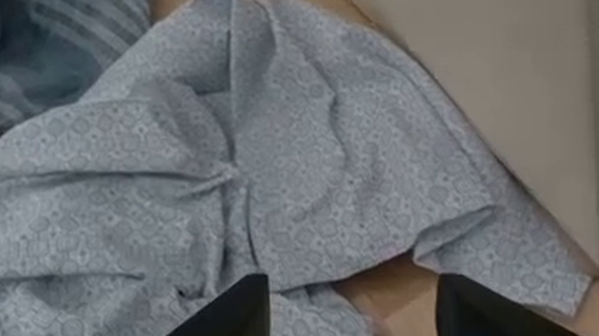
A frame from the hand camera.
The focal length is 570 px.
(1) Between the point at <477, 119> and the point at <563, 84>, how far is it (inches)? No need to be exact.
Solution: approx. 3 inches
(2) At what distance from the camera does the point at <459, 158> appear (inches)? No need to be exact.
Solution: approx. 9 inches
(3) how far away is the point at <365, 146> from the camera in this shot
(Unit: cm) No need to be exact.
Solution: approx. 26 centimetres
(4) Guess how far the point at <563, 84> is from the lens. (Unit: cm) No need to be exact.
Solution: approx. 16 centimetres
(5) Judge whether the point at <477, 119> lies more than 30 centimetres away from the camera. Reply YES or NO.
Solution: NO
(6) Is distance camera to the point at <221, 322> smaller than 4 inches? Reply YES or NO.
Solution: YES
